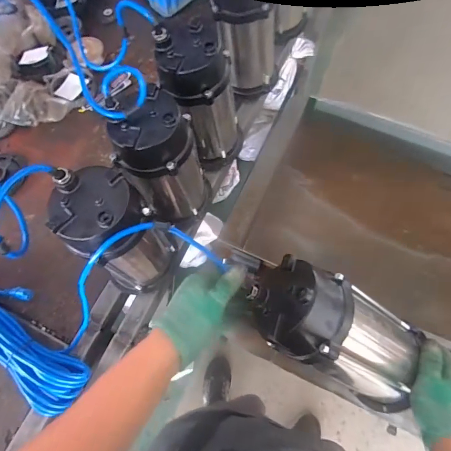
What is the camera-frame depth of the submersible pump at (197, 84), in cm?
63.8
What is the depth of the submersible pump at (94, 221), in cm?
54.5
